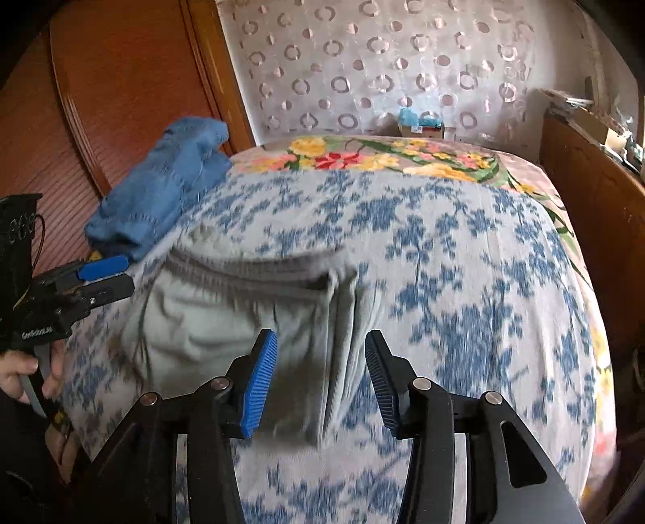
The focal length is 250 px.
Straight-line distance, the bright flowered blanket @ (x=386, y=157) to point (x=252, y=412) in inches? Leave out the unit. Answer: 41.1
Length of the straight line joining point (x=359, y=167) and point (x=206, y=477) in inches? Leave out the unit. Answer: 38.4
Point (x=252, y=412) vs the bright flowered blanket @ (x=386, y=157): is the first one nearer the camera? True or false? Answer: true
how far away is point (x=406, y=254) from the camera in this shot
I need it in inches. Leave out the unit. Answer: 8.9
How far is point (x=359, y=167) from me, looking through this camera in inches? Leave out the unit. Answer: 34.6
Point (x=406, y=254) from point (x=490, y=345), distance in inches? Leave out the unit. Answer: 4.5
